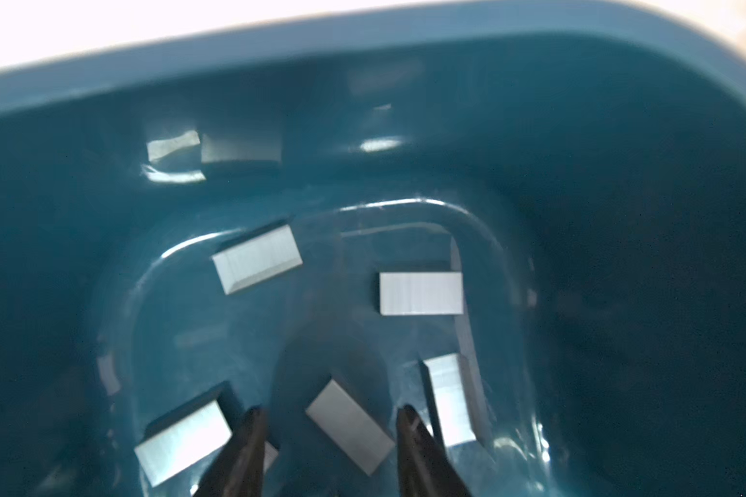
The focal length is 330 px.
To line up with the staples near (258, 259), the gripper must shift left.
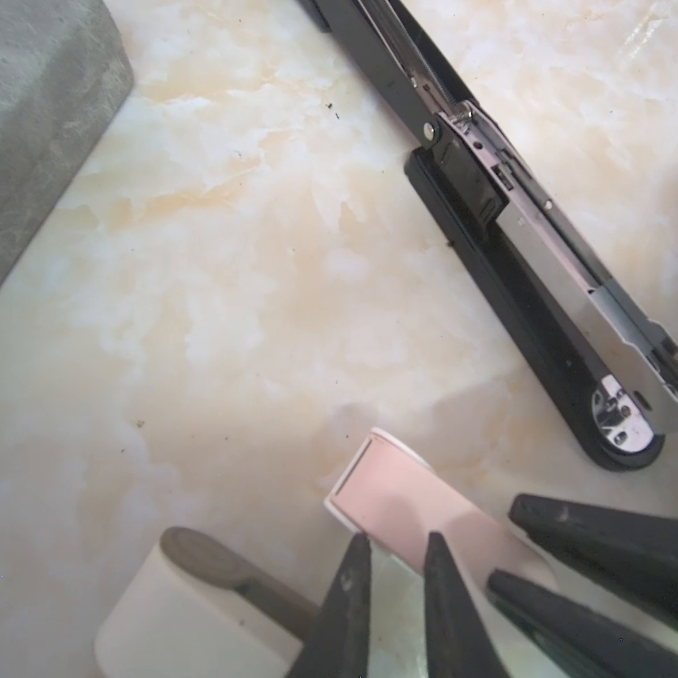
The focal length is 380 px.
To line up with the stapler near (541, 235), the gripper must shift right.
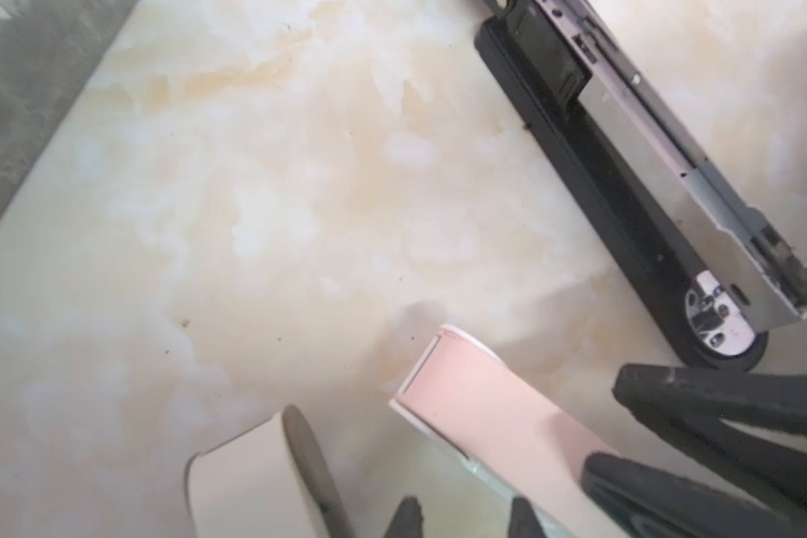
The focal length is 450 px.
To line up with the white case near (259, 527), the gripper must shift left.
